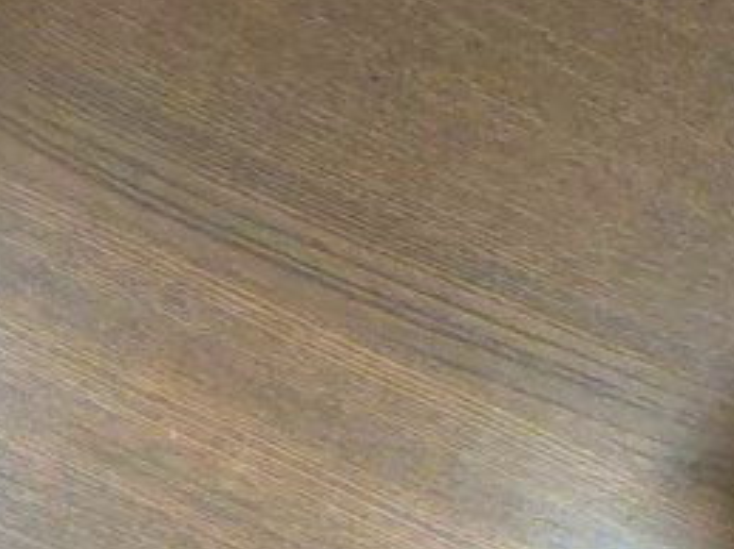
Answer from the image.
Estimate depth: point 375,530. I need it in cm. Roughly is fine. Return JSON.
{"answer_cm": 36}
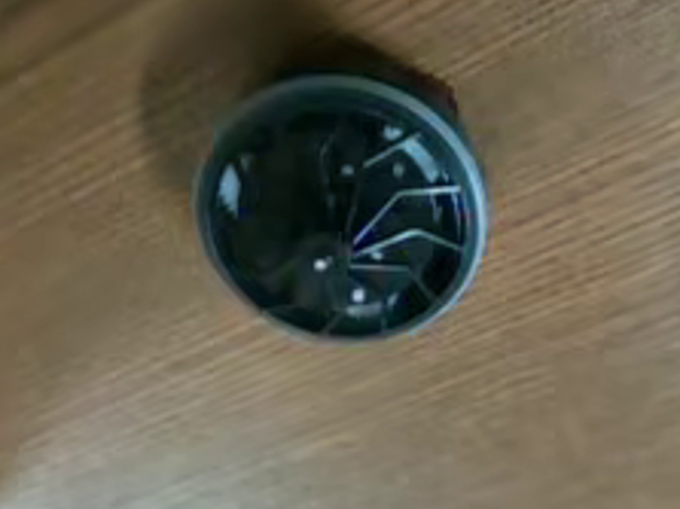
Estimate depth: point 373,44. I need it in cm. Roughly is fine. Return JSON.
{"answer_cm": 18}
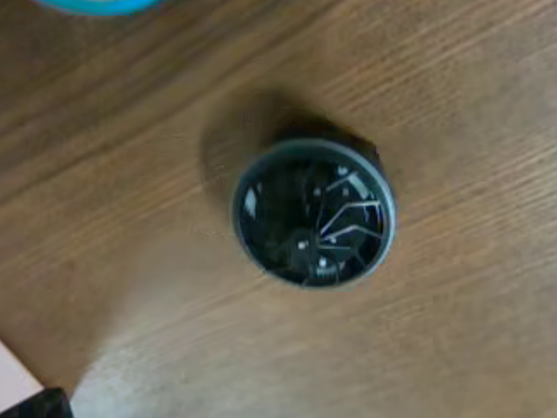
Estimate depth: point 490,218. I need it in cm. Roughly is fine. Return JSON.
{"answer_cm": 19}
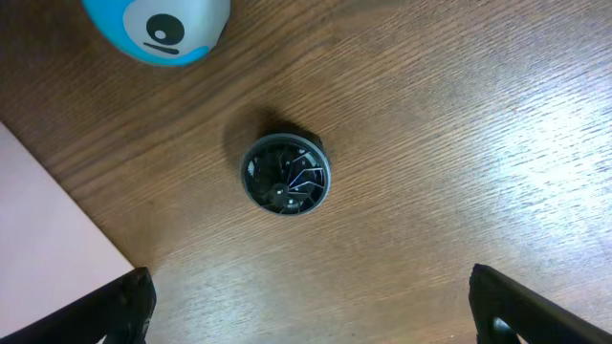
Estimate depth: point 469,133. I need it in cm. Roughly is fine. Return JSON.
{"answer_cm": 18}
